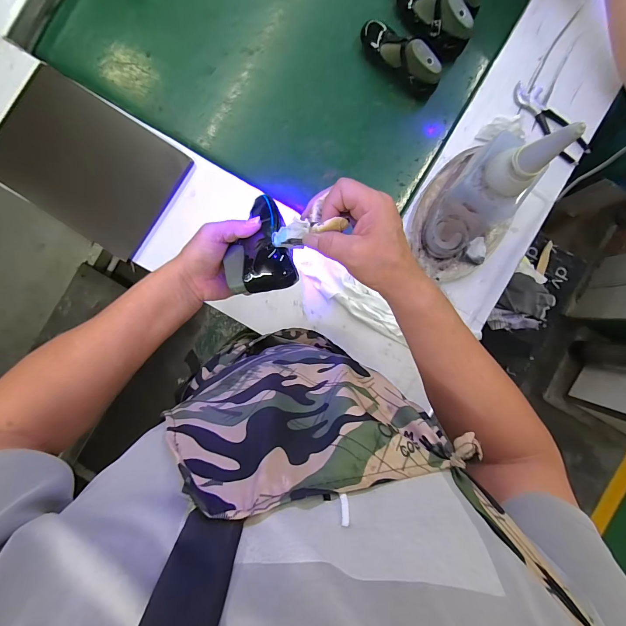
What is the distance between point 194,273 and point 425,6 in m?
0.72

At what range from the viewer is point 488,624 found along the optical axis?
147 mm

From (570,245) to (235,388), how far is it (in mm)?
1658

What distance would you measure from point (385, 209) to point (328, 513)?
23.9 cm

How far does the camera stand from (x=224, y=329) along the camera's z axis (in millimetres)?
1421

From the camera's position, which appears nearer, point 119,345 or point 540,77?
point 119,345

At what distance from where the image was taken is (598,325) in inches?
48.91

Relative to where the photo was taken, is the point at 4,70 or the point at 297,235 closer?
the point at 297,235

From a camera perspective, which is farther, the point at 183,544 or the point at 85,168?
the point at 85,168

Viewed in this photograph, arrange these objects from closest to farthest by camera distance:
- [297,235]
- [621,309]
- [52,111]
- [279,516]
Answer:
[279,516] → [297,235] → [52,111] → [621,309]

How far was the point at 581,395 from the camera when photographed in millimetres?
1353

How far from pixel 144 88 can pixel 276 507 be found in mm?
850

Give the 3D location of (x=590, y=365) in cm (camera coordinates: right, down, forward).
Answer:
(108.5, 20.4, 125.8)

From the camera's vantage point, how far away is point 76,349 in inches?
12.90

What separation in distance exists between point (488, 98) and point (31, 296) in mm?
1885

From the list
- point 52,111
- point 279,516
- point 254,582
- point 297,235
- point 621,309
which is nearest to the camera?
point 254,582

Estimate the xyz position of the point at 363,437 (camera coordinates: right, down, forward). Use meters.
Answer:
(0.036, 0.089, 0.229)

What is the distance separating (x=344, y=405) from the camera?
256mm

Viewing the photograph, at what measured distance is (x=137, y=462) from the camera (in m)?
0.21

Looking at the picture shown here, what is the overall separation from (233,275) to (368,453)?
0.770 feet

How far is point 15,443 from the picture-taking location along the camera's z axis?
11.18 inches

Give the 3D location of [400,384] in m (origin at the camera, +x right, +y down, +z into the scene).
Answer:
(0.175, 0.143, 0.645)

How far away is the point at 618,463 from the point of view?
1361 mm
